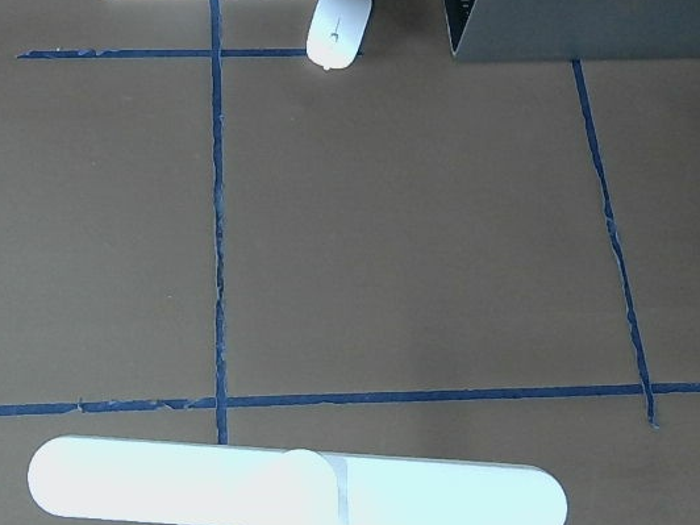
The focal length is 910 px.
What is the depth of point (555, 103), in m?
0.99
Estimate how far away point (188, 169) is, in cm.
93.2
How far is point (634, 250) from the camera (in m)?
0.92
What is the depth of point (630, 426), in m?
0.84
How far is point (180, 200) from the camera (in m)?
0.92
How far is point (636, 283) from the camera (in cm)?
90.7
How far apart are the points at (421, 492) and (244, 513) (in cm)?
9.1
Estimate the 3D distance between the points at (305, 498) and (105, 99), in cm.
62.8
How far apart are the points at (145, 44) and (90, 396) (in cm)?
40.9
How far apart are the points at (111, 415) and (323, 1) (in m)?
0.52
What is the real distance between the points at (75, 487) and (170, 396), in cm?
37.7
